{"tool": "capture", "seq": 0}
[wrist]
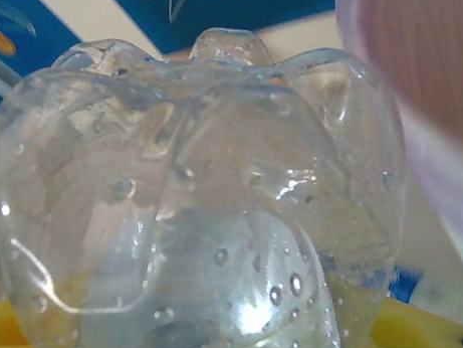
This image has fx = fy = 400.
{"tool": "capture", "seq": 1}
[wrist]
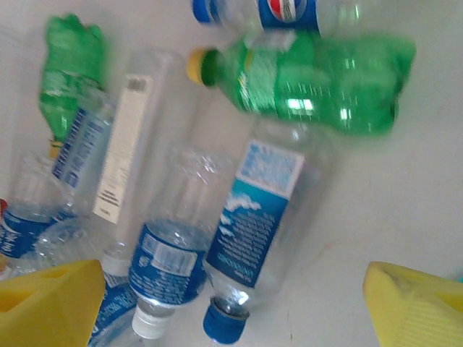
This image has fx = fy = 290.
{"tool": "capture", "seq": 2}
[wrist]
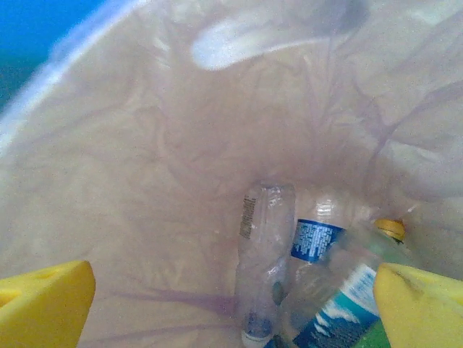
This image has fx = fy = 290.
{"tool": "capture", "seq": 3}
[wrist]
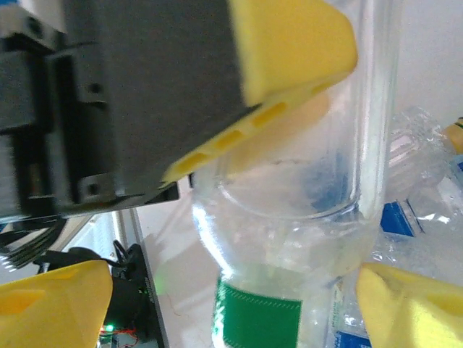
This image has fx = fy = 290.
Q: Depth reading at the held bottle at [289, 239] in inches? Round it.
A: 3
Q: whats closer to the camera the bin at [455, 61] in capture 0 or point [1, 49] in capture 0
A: bin at [455, 61] in capture 0
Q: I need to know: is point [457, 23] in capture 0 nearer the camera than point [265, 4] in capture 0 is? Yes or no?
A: Yes.
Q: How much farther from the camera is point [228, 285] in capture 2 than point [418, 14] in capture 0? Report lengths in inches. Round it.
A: 2
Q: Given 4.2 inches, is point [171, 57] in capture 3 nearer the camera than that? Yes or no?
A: Yes.
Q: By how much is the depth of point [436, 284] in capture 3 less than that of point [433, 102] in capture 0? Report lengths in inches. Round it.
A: 10
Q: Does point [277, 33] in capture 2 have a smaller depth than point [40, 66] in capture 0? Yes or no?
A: Yes.
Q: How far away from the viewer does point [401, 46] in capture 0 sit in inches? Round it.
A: 10
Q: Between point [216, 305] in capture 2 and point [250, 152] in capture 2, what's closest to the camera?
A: point [250, 152] in capture 2
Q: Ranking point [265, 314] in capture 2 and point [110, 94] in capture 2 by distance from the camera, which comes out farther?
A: point [265, 314] in capture 2
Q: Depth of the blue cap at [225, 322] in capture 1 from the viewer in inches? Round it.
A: 8
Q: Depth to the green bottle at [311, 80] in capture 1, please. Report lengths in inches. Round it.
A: 7
